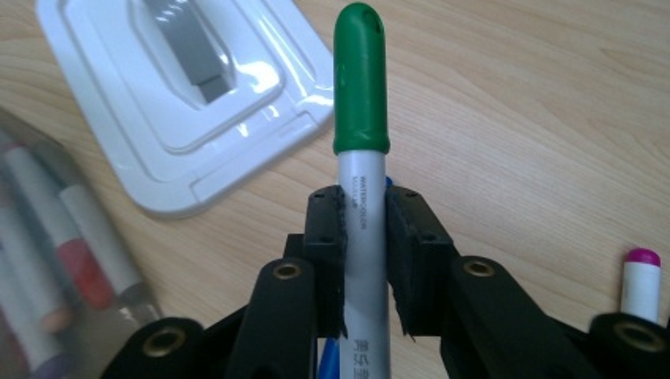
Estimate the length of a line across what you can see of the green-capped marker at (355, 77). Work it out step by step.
Actual size: about 1.6 cm
Edges: (333, 78), (384, 76)
Apparent size = sqrt((384 - 333)^2 + (78 - 76)^2) = 51 px
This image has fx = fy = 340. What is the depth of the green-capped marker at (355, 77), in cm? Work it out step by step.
Distance = focal length * actual size / apparent size = 340 * 1.6 / 51 = 10.7 cm
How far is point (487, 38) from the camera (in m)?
0.25
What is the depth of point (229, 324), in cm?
6.6
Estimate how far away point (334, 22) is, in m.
0.26
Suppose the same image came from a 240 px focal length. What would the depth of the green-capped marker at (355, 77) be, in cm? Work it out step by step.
Distance = focal length * actual size / apparent size = 240 * 1.6 / 51 = 7.5 cm
